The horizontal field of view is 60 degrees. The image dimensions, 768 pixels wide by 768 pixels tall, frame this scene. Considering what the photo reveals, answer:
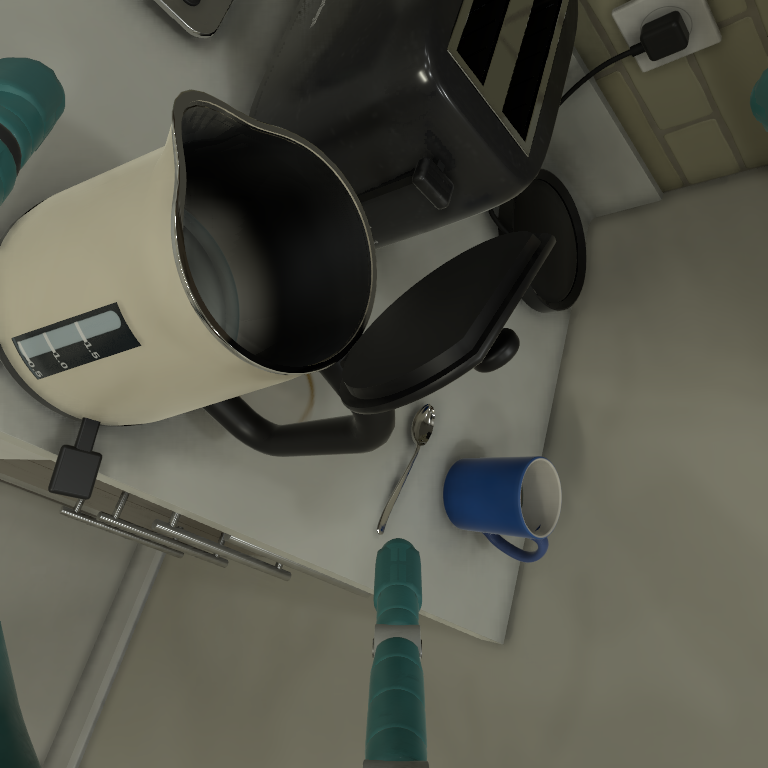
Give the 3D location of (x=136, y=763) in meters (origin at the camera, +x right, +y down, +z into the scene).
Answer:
(-0.398, 0.610, 1.076)

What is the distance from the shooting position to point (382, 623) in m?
0.193

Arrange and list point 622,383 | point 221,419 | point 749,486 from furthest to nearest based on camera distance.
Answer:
point 622,383
point 749,486
point 221,419

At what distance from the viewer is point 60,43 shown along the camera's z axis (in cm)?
44.4

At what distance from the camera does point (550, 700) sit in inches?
27.31

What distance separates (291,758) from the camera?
0.877 meters

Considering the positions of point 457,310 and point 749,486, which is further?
point 749,486

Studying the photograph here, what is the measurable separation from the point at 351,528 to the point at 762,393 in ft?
1.487

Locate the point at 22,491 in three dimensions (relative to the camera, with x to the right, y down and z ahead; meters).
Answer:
(-0.666, 0.198, 1.233)

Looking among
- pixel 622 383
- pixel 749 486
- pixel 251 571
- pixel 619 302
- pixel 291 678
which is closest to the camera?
pixel 749 486

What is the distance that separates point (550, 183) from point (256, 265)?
54.8 centimetres

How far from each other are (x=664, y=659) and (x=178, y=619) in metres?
0.849

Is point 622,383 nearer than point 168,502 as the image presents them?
No

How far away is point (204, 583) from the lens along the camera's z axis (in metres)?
1.187

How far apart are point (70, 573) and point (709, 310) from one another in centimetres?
118.9

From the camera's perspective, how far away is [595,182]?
914mm

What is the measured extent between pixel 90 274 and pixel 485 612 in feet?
1.867

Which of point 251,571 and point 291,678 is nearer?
point 291,678

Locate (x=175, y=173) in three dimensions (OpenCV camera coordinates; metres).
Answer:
(-0.088, -0.089, 0.282)

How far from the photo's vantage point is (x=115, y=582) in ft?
4.406

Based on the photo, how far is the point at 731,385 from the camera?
72.7cm

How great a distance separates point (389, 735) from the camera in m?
0.149

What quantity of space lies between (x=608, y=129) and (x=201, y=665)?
995mm
